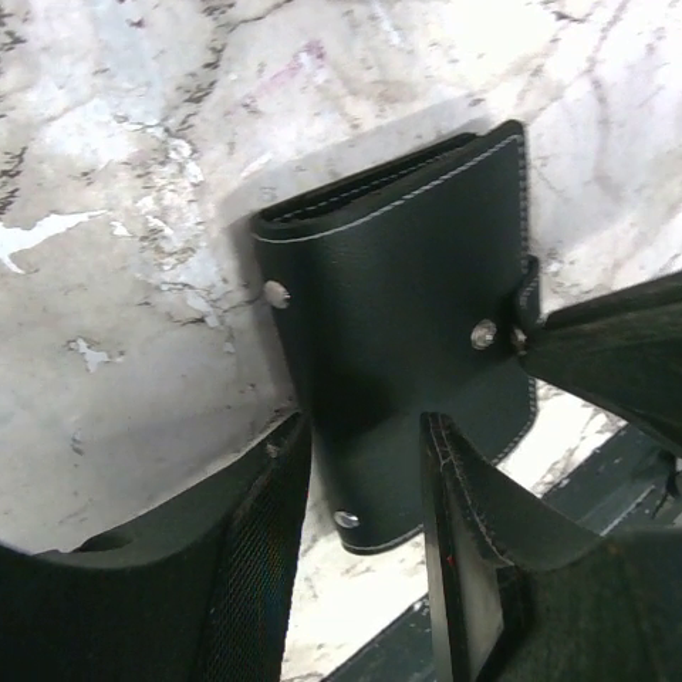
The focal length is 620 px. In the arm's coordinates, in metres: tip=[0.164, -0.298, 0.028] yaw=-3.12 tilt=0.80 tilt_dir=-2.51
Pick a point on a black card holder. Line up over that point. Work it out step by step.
Black card holder: pixel (391, 252)
Where the gripper would land: (355, 418)
Offset right in the picture ≈ 0.010 m
Offset up in the picture ≈ 0.041 m
Picture right, in the arm's axes = (cos(yaw), sin(yaw)) = (cos(-3.12), sin(-3.12)) = (-1.000, -0.022)
Picture up, in the arm's axes = (-sin(yaw), cos(yaw)) = (0.022, -1.000)
Move = offset right × picture right + offset up × picture up = 0.010 × (-1.000, -0.022) + 0.041 × (0.022, -1.000) = (-0.009, -0.041) m
New position = tip + move = (0.164, -0.298) + (-0.009, -0.041) = (0.155, -0.339) m
Distance to move = √((-0.009)² + (-0.041)²) = 0.042 m
Lined up already (within 0.02 m)? 0.042 ≥ 0.02, so no
